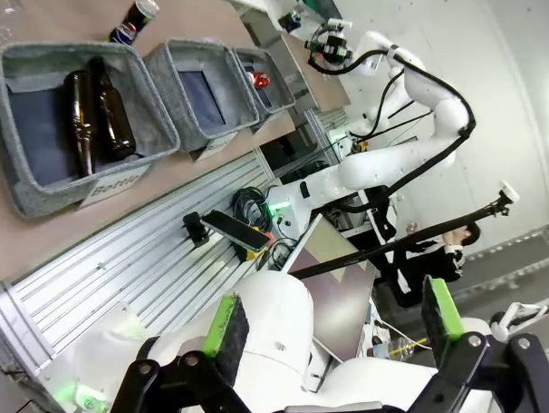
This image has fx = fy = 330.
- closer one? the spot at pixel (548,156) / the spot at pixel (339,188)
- It looks like the spot at pixel (339,188) is nearer.
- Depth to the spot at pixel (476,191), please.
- Estimated at 3.208 m.
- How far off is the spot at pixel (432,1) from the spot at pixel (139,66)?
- About 3.405 m apart.
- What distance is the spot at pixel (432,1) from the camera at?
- That's 2.654 m.
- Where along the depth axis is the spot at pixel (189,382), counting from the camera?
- About 0.087 m.
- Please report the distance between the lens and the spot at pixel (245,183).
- 1.092 m, roughly.
